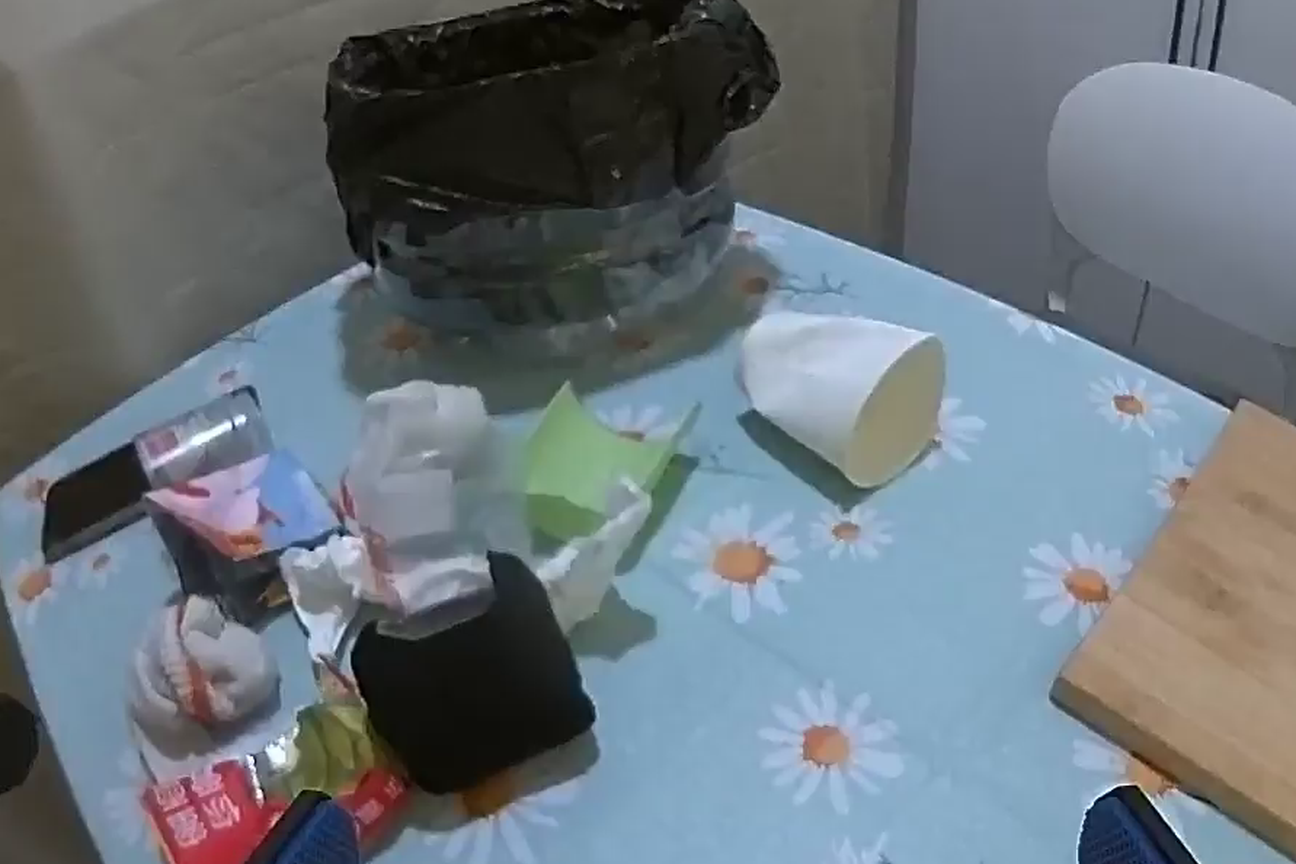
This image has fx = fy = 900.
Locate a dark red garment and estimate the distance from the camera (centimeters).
Dark red garment not visible

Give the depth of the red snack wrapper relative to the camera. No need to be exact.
31cm

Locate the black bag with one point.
(552, 165)

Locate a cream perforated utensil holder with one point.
Not found

